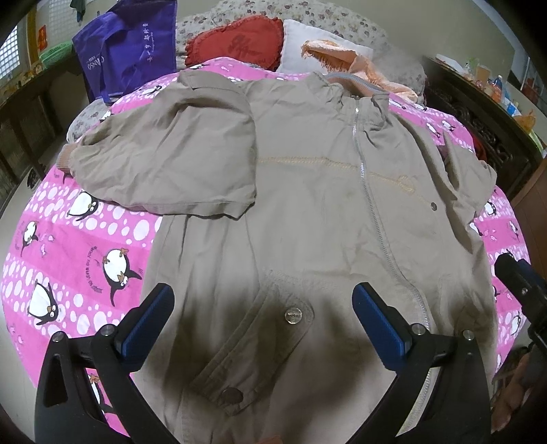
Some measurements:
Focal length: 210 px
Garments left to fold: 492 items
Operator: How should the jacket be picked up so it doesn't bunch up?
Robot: Grip it by both shoulders and lift it evenly, letting the rest hang down.
Operator: Distance between the point at (260, 345) and the large beige jacket at (308, 219) please
Robot: around 127 mm
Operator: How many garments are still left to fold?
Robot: There are 492 items left to fold.
Operator: Find the depth of the spot at (371, 333).
Robot: around 80 mm
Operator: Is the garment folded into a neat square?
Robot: No, it is spread out with its sleeves to the sides.
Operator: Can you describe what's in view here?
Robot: A greyish-beige garment with a zip is spread out on a bright pink cover with cartoon birds and white dots, with cushions and a blue-purple bag behind it and black gripper fingers in front.
